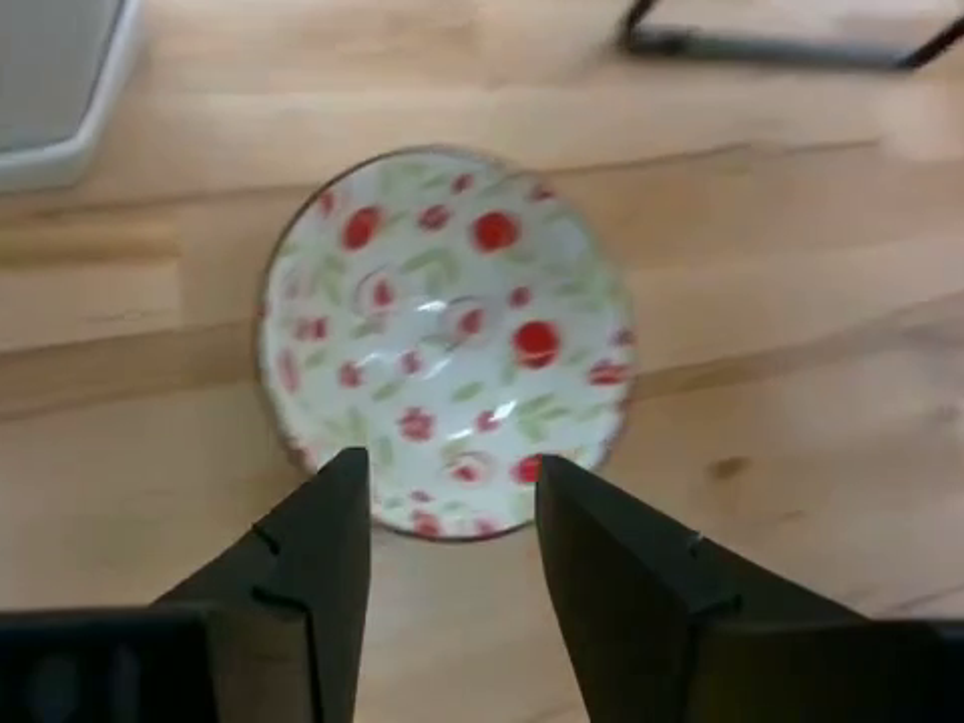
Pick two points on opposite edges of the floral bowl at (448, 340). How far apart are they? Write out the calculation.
Actual size ≈ 11.8 cm
Opposite edges: (297, 460), (586, 223)
Size in the image = √((586 - 297)² + (460 - 223)²) = 374 px
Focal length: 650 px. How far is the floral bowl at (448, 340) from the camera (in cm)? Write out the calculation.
Distance = focal length × actual size / size in the image = 650 × 11.8 / 374 = 20.5 cm
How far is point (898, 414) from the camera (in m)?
0.317
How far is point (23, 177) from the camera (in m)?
0.203
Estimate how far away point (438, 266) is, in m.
0.219
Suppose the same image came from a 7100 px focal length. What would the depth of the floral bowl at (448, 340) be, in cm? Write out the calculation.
Distance = focal length × actual size / size in the image = 7100 × 11.8 / 374 = 224.0 cm
